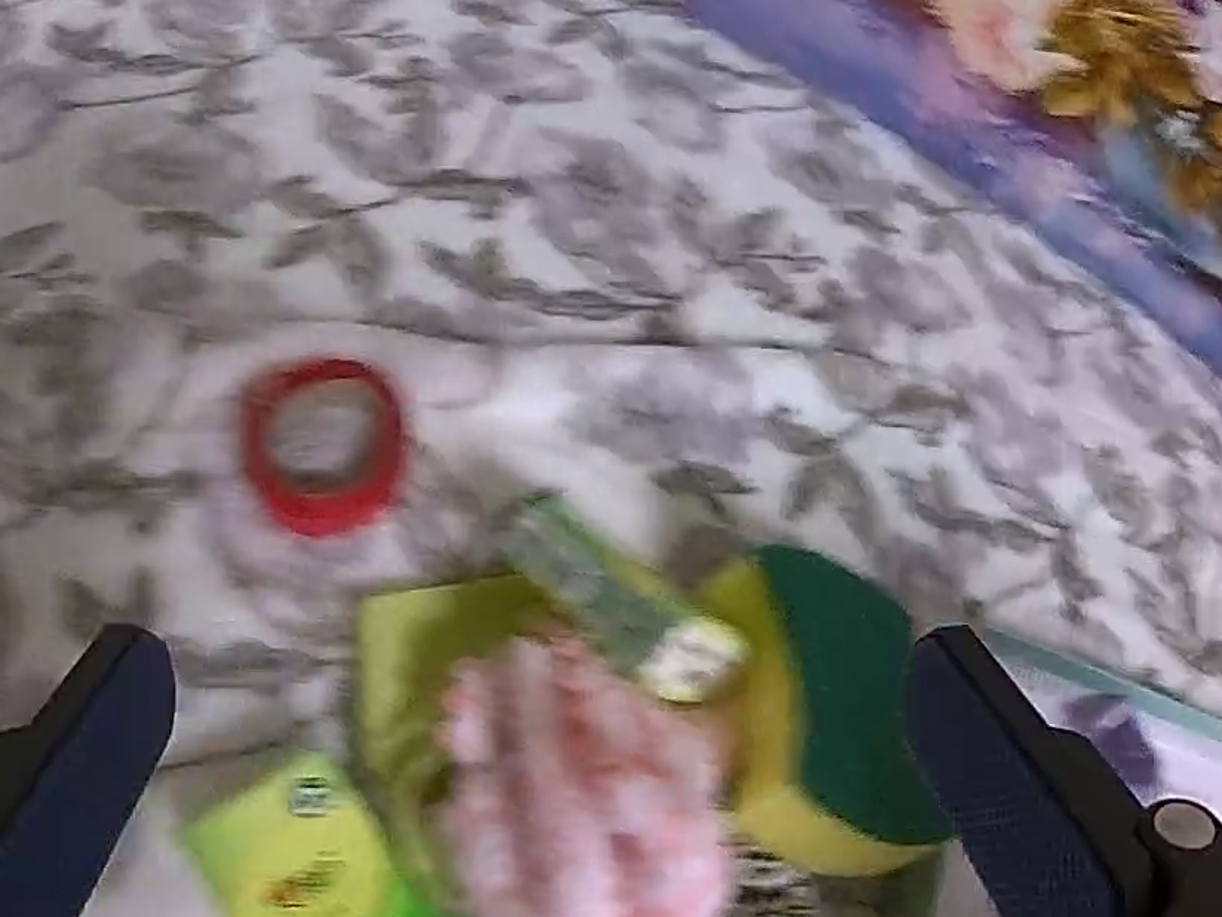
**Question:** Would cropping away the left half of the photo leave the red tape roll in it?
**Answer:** no

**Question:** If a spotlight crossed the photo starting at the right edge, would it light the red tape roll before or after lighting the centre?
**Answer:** after

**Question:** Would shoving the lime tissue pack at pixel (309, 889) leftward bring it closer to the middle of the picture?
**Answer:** no

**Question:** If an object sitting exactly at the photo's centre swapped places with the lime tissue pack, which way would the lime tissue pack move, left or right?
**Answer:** right

